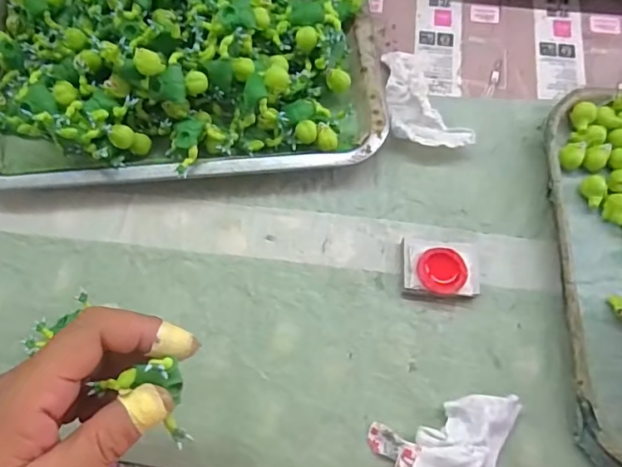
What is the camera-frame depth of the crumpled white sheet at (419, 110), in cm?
38.1
